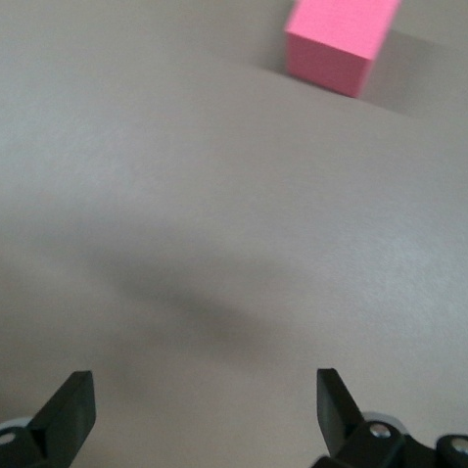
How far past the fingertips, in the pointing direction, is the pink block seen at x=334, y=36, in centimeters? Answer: Approx. 10.0 centimeters.
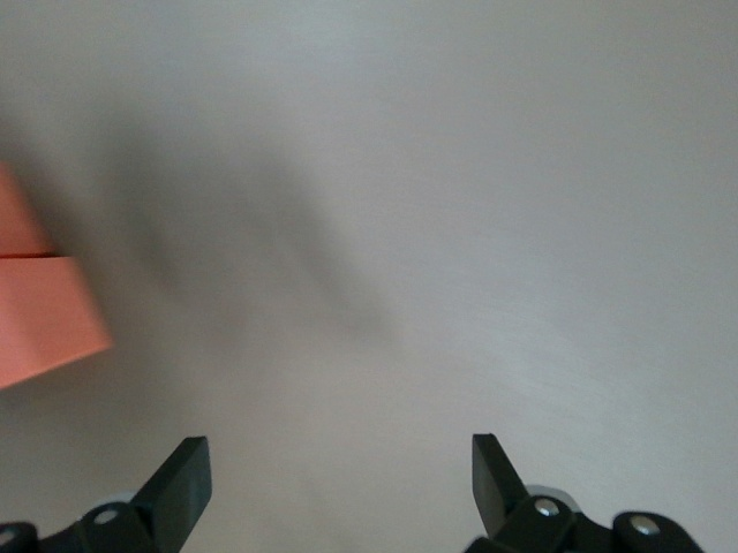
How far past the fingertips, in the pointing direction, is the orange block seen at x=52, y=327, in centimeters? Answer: Approx. 8.7 centimeters.
